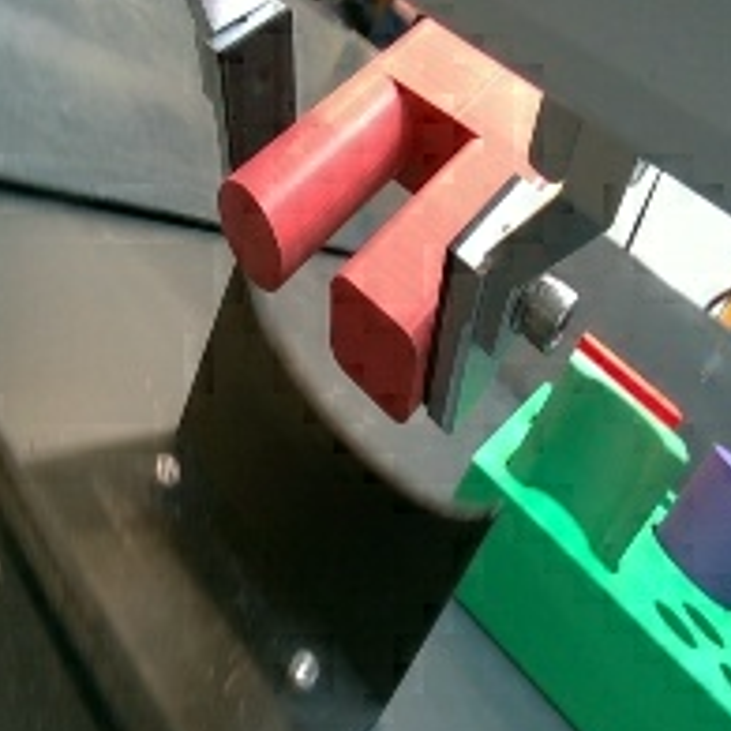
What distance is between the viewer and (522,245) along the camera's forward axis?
0.361 feet

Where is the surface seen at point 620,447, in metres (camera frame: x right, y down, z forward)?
(0.120, 0.030, 0.284)

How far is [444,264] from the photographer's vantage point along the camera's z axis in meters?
0.117

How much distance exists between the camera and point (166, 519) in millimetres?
202

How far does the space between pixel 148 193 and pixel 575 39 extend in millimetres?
373

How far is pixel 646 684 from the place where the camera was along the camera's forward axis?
0.833 ft

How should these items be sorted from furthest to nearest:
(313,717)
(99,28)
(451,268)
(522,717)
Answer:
1. (99,28)
2. (522,717)
3. (313,717)
4. (451,268)

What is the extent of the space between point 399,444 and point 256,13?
259mm

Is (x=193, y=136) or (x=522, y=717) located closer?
(x=522, y=717)

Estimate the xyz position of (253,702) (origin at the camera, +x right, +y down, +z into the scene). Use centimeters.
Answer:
(-3.4, 7.6, 17.1)

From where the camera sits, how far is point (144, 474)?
8.31 inches

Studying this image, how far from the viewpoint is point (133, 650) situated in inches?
6.29

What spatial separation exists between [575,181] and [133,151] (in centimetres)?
35.7

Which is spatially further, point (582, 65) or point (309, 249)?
point (309, 249)

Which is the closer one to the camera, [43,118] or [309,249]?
[309,249]

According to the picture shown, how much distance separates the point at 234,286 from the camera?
0.225m

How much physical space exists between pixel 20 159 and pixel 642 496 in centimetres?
34.8

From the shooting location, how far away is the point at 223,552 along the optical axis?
207 mm

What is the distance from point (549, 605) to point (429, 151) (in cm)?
17.6

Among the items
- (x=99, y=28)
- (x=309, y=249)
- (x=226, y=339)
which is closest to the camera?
(x=309, y=249)

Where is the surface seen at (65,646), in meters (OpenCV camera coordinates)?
(-0.085, 0.060, 0.156)

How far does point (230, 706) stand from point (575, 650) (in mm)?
168

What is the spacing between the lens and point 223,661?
0.175 m
